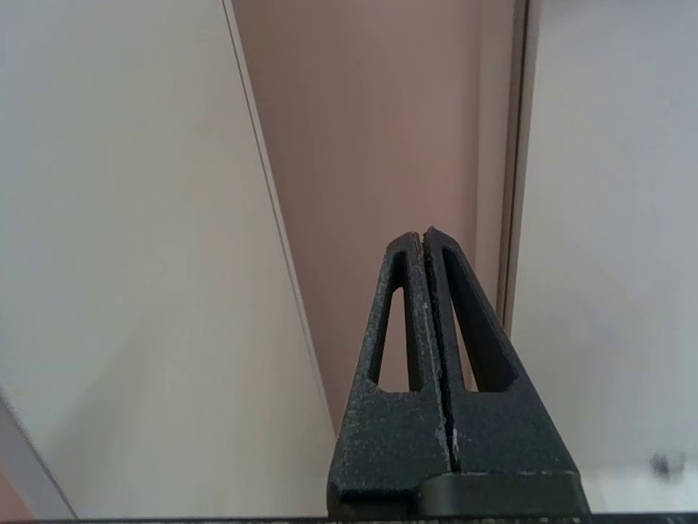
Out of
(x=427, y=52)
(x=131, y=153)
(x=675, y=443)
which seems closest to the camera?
(x=131, y=153)

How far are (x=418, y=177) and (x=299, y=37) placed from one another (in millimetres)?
219

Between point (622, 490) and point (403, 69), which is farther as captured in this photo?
point (622, 490)

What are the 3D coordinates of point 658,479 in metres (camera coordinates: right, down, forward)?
(0.552, 0.389, 0.799)

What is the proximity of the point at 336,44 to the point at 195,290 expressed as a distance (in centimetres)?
34.5

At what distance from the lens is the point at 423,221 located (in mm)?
640

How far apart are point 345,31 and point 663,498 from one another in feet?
2.978

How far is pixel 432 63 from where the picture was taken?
1.797 feet

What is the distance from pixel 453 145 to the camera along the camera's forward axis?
1.934ft

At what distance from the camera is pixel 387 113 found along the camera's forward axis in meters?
0.581

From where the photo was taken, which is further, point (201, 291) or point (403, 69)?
point (403, 69)

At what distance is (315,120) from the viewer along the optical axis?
1.952ft

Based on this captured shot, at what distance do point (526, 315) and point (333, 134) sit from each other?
341mm

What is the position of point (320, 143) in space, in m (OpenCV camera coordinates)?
(-0.036, -0.151, 0.610)

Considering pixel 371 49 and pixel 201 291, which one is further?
pixel 371 49

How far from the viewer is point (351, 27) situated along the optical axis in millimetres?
537

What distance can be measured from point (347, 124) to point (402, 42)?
0.378 ft

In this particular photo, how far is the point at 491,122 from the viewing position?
56.2 centimetres

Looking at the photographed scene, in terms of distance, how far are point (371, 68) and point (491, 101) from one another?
0.146m

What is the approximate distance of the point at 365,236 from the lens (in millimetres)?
664

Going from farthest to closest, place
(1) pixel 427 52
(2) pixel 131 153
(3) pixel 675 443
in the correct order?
(3) pixel 675 443 > (1) pixel 427 52 > (2) pixel 131 153

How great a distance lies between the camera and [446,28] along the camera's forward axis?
528 millimetres

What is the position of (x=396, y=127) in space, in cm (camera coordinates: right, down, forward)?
(6.0, -16.7, 58.9)
